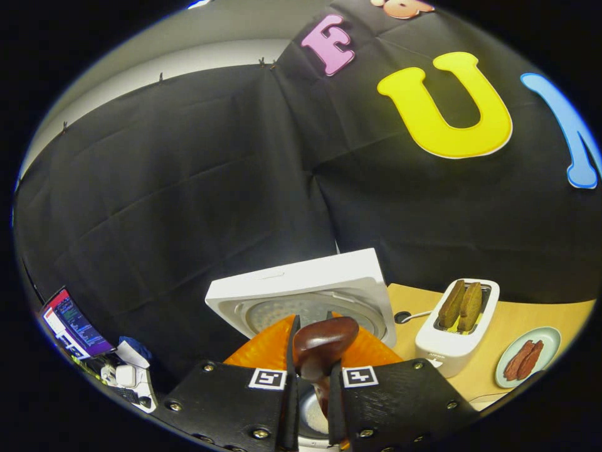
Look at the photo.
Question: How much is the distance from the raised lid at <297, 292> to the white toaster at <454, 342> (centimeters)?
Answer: 27.9

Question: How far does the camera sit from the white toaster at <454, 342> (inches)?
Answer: 7.4

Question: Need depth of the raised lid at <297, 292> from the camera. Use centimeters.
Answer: 16.3

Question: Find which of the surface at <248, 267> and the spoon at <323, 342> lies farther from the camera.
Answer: surface at <248, 267>

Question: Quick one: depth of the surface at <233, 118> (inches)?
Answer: 30.5

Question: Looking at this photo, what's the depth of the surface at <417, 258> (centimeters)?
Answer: 51.1

